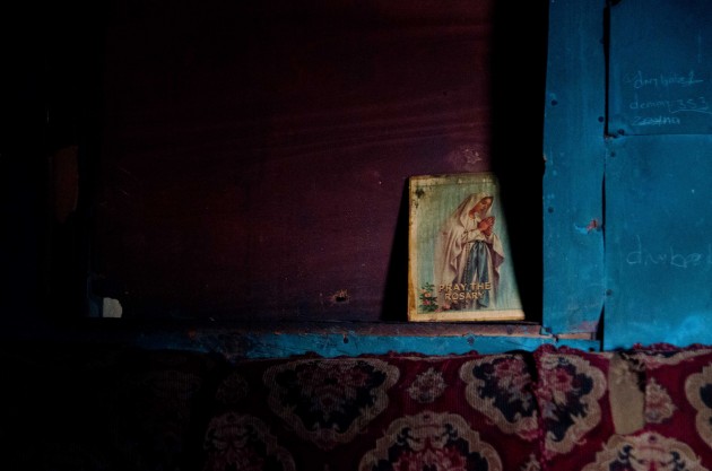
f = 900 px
- Quick check: width of the framed religious picture in m? Number only.
= 0.17
- What's the span of the framed religious picture along its longest direction in m? Number only.
= 0.24
- Camera-to-framed religious picture range in m? Number only.
= 1.51
